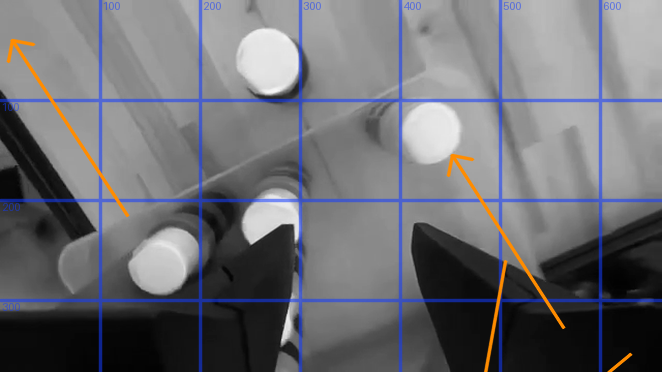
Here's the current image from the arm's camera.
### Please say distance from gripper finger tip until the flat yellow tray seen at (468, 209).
18.1 centimeters

